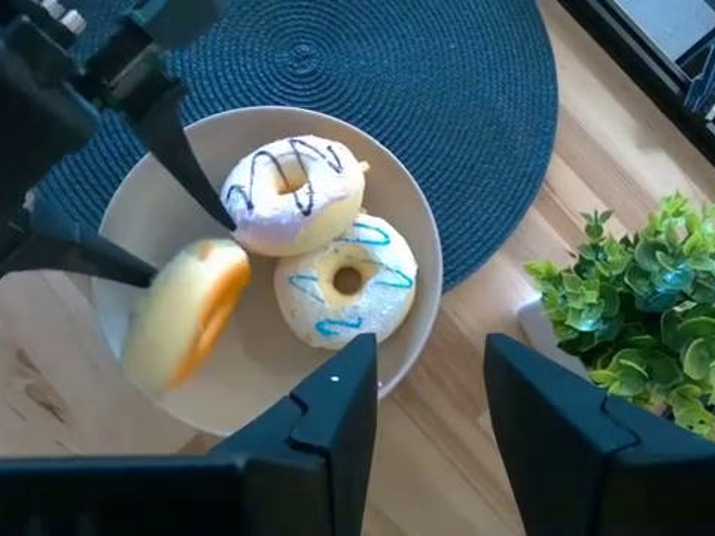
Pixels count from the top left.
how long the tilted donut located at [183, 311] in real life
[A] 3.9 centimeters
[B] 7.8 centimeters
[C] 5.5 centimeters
B
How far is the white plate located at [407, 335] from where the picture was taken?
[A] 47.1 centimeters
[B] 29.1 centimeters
B
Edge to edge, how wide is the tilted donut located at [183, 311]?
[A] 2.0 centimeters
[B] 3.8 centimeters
B
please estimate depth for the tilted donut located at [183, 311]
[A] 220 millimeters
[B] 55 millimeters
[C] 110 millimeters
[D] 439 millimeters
A
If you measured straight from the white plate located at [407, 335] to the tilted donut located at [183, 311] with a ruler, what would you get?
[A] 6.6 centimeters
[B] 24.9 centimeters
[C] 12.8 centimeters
C
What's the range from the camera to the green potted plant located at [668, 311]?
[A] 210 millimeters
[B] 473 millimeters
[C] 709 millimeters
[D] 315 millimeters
A
